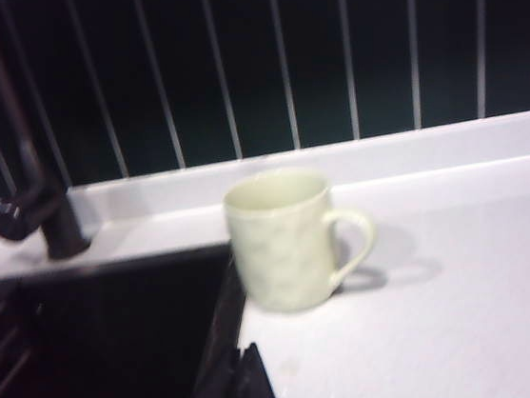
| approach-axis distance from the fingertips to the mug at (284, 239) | 189 millimetres. |
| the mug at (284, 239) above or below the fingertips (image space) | Above. |
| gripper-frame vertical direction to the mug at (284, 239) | Down. |
